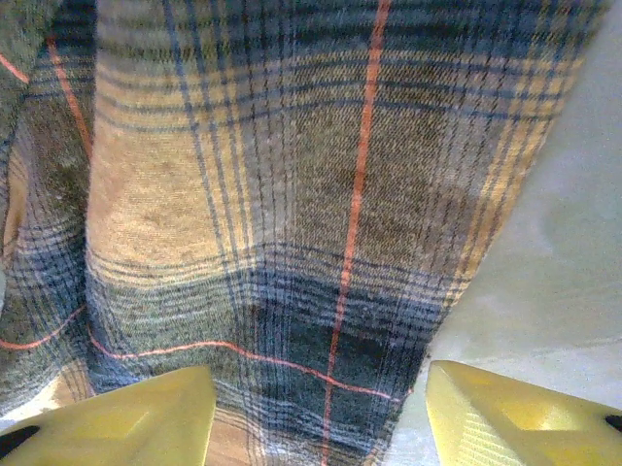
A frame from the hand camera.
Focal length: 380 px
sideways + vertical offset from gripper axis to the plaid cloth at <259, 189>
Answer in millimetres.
Left: 14 millimetres; up: 45 millimetres
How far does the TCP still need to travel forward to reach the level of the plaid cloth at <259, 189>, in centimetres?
~1.4 centimetres
